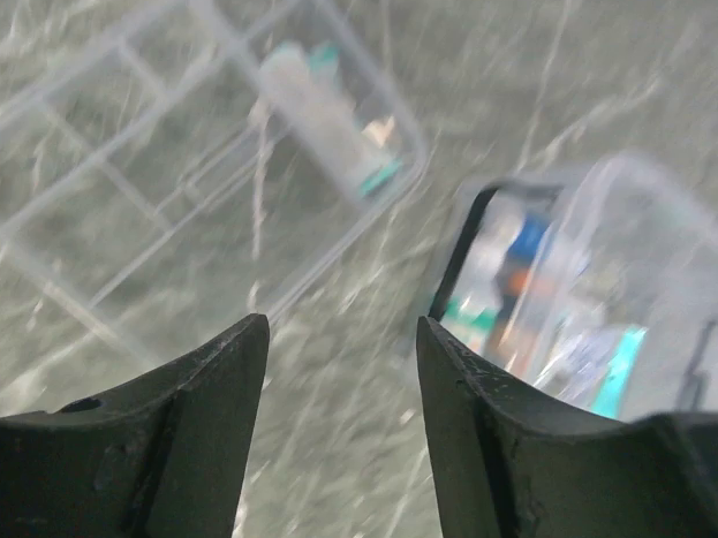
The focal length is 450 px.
[INFO] point (174,106) z-depth: 24.0 cm
[INFO] farthest of point (391,165) and point (701,362): point (701,362)
[INFO] distant one of point (463,255), point (566,366): point (566,366)
[INFO] point (288,273) observed depth: 27.7 cm
[INFO] point (437,91) depth estimate: 30.7 cm
[INFO] spatial distance point (174,106) to point (701,362): 56.2 cm
